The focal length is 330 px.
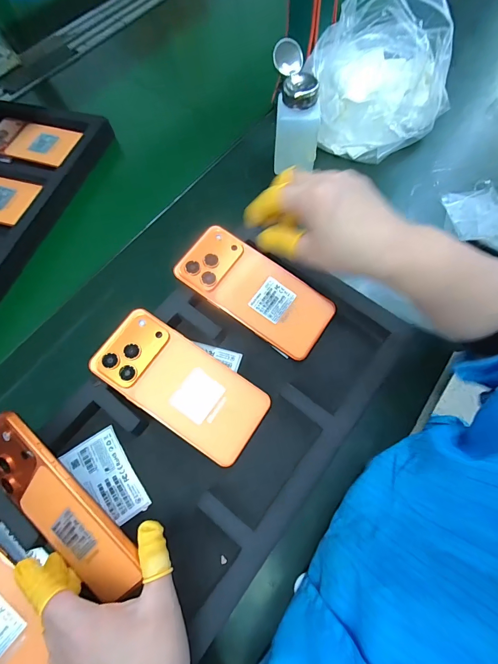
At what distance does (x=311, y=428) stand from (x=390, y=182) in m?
0.344

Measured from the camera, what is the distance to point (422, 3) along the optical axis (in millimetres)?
343

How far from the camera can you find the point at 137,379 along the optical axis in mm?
308

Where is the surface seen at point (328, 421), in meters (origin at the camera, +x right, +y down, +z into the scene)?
(0.070, 0.079, 0.292)

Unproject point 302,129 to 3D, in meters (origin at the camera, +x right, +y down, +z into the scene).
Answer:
(0.063, -0.238, 0.385)

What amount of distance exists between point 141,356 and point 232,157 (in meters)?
0.303

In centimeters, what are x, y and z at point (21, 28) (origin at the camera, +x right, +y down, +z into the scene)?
(-62.6, -83.4, 90.2)

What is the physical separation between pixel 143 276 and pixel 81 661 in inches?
13.28

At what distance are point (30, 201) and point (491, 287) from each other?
524mm

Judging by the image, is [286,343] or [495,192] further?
[495,192]

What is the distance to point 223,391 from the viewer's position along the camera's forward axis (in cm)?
31.0

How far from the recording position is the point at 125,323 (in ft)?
1.050

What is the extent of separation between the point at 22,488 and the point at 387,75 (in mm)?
578

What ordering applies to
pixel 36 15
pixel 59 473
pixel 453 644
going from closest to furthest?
pixel 453 644
pixel 59 473
pixel 36 15

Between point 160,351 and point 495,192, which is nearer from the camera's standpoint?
point 160,351

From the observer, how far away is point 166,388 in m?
0.307

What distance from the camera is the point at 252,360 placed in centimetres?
33.7

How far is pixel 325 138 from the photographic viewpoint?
1.492ft

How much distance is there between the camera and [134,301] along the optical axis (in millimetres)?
396

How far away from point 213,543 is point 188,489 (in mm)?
48

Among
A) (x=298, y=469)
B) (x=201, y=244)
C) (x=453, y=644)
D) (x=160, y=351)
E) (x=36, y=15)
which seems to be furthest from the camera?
(x=36, y=15)

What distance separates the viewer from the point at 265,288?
1.132ft

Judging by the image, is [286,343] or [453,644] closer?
[453,644]
